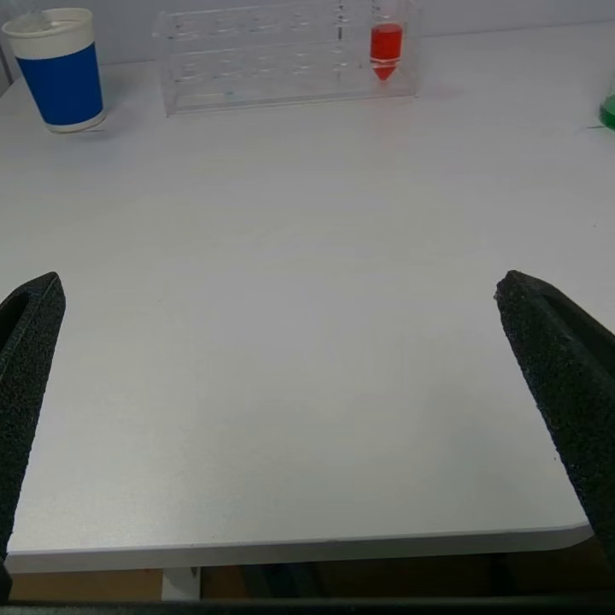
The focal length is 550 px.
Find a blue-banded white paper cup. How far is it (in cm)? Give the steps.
Pixel: (57, 49)
Opposite edges: (27, 82), (96, 60)
Size in pixels = √((96 − 27)² + (82 − 60)²) = 72 px
True size ≈ 6.6 cm
Distance from the camera = focal length × true size ÷ size in pixels = 550 × 6.6 ÷ 72 = 50.4 cm
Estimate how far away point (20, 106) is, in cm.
60.6
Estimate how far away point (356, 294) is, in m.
0.319
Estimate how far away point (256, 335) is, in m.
0.301
